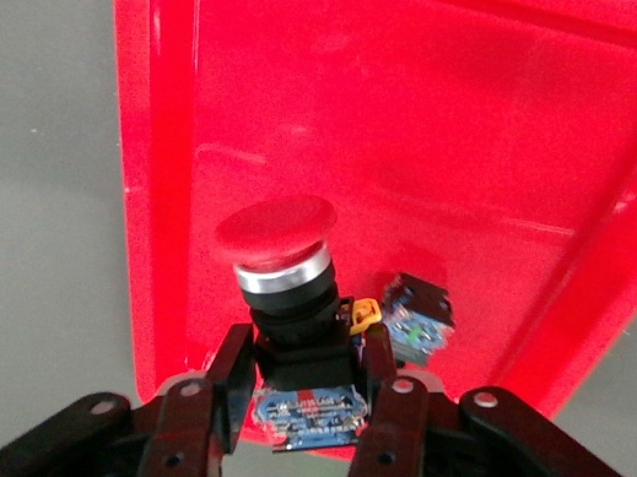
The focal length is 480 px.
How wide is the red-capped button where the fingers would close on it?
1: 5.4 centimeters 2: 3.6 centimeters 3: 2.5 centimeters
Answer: 2: 3.6 centimeters
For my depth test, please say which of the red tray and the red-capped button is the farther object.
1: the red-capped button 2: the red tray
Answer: 2: the red tray
